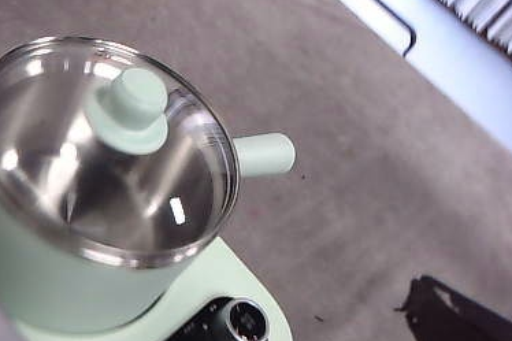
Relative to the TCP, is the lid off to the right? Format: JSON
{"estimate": false}
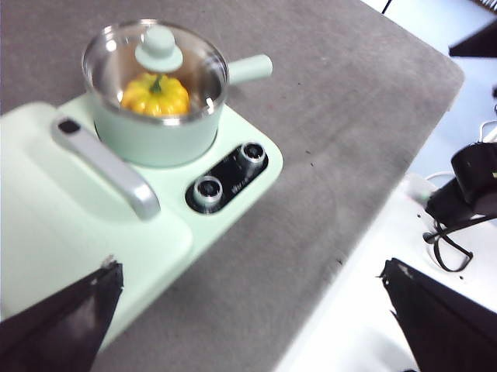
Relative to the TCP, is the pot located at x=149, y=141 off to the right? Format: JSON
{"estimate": false}
